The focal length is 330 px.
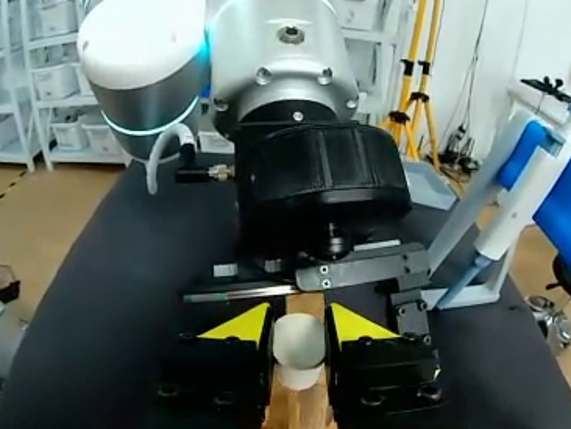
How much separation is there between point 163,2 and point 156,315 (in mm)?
337

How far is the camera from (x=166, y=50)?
0.196m

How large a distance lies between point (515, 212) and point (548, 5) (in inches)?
117.04

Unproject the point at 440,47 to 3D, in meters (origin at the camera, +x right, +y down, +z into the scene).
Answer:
(1.125, -1.200, 1.976)

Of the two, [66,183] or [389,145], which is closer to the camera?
[389,145]

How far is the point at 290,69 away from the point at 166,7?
11.6 centimetres

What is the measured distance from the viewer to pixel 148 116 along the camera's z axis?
24.5 centimetres

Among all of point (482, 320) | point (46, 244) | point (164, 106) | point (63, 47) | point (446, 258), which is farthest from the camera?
point (63, 47)

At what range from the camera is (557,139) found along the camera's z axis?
0.171 meters

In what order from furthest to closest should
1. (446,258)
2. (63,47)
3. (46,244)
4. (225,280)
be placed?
(63,47) → (46,244) → (446,258) → (225,280)

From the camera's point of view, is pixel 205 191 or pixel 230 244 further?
pixel 205 191

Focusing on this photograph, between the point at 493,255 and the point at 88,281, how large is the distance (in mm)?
481

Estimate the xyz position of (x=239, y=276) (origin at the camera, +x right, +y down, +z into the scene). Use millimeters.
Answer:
(-24, 33, 172)

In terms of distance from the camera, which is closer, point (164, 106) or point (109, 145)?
point (164, 106)

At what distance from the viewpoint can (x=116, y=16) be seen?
182mm

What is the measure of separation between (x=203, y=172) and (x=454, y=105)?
2624 millimetres

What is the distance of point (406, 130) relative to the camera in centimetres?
166.4

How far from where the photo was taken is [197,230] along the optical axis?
504mm

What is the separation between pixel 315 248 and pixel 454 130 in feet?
8.945

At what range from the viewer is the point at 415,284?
167 millimetres

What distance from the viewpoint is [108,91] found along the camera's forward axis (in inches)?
8.21

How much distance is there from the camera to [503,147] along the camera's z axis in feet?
0.849

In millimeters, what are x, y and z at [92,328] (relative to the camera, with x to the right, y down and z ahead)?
(-237, 144, 339)
